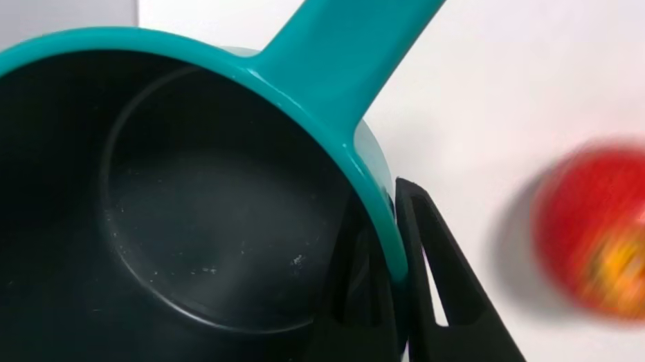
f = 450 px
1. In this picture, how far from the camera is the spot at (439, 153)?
259 millimetres
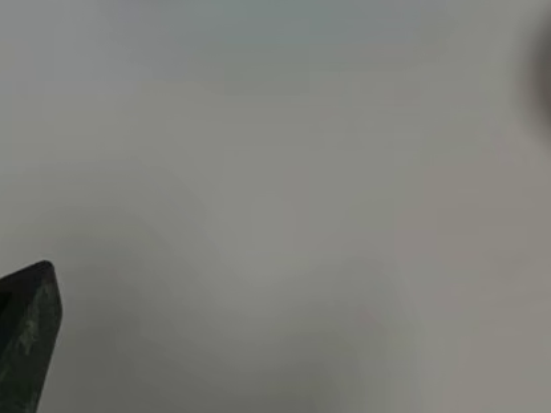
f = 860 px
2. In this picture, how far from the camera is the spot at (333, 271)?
339 millimetres
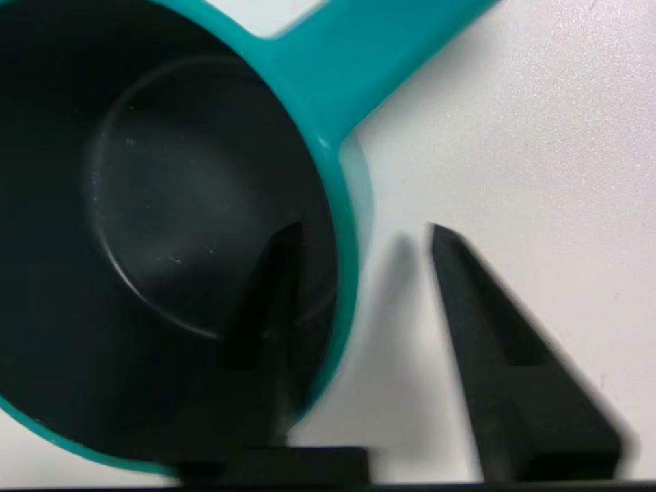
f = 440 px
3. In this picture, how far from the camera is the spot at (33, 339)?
128 millimetres
